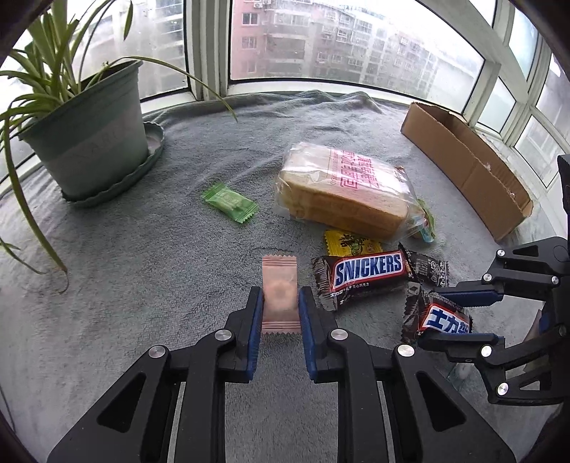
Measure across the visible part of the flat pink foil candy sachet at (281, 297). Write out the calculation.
Real size ≈ 4.5 cm
Edges: (281, 255), (281, 333)
Size in the image = 333 - 255 = 78 px
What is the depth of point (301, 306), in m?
0.10
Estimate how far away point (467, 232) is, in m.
0.19
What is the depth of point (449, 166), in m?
0.24
